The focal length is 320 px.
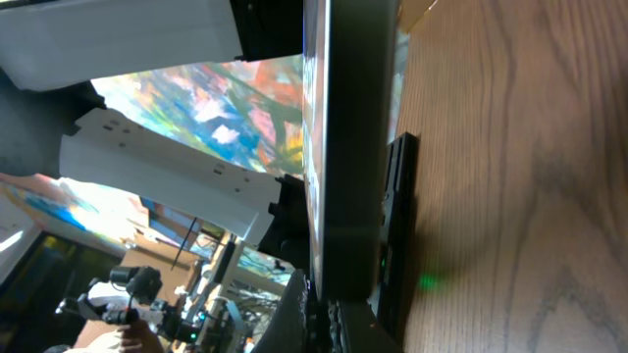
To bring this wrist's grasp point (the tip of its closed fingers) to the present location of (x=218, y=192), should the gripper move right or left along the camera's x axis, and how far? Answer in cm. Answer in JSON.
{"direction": "left", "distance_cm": 8.5}

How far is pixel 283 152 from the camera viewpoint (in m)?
1.274

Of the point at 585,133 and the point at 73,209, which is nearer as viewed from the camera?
the point at 585,133

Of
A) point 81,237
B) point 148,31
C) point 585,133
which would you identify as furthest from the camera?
point 81,237

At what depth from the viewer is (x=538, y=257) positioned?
0.232 m

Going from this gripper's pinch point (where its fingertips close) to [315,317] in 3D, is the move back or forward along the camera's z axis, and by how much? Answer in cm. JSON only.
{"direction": "back", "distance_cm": 2.6}

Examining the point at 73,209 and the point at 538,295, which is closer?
the point at 538,295

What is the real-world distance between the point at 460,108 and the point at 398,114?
0.532 feet

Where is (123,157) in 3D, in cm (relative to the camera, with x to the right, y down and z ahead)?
(-16.2, -1.5, 27.2)

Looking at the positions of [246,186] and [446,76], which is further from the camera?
[446,76]

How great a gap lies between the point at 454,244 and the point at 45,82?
0.376m

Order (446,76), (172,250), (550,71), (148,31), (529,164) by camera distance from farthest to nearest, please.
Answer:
(172,250), (446,76), (550,71), (529,164), (148,31)

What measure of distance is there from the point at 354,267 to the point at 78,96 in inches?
12.33

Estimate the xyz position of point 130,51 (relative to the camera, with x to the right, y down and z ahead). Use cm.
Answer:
(-12.8, -8.8, 22.4)

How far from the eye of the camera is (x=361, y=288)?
0.062m

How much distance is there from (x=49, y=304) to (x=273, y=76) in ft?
15.041

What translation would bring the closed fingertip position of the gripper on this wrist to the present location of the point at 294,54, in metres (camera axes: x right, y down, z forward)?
(-0.011, -0.118, 0.125)

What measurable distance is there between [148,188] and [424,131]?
360mm

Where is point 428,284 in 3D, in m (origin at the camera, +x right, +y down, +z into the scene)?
(0.119, 0.111, 0.321)

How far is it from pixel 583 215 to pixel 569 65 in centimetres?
14.7

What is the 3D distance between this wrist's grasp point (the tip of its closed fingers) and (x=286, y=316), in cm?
2.7

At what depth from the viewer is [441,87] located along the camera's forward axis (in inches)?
18.42

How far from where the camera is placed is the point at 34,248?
12.950 feet

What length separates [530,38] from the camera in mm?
341

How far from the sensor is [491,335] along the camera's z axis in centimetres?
24.0

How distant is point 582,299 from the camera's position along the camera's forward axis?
0.645 feet

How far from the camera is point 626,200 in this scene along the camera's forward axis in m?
0.199
